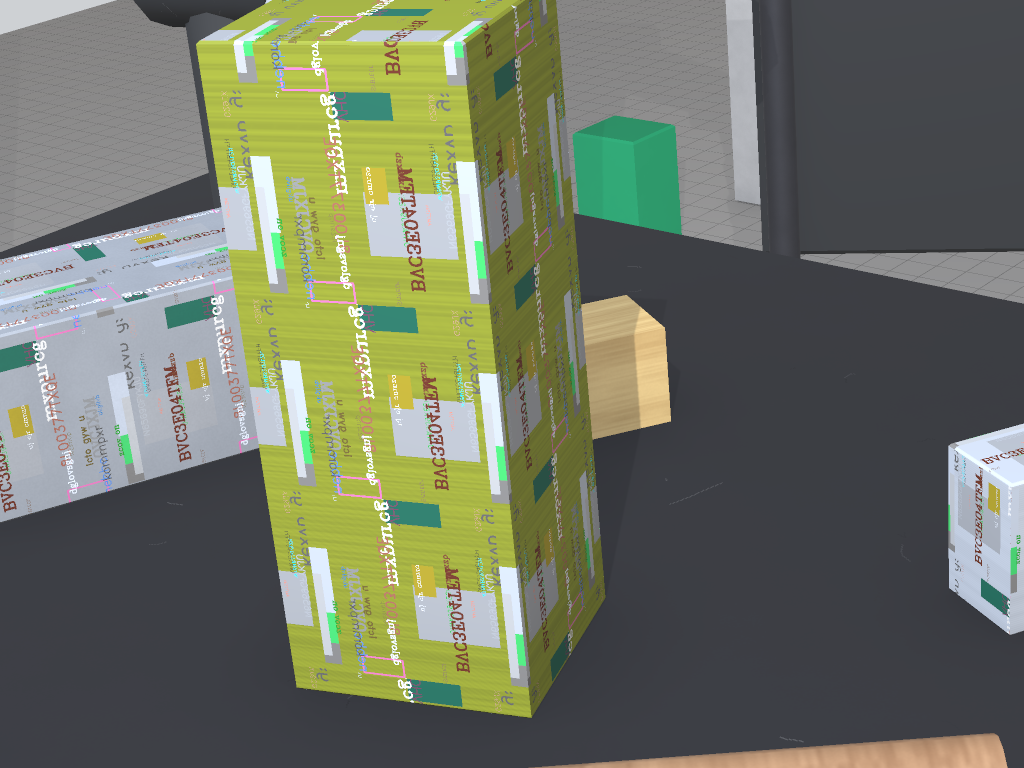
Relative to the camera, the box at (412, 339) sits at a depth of 53 cm.
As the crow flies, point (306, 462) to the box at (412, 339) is 5 cm.
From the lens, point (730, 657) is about 59 cm away.
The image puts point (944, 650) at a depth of 58 cm.
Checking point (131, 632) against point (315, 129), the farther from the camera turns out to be point (131, 632).
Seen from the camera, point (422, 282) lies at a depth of 52 cm.
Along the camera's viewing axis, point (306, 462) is 56 cm out.
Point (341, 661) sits 59 cm from the camera.
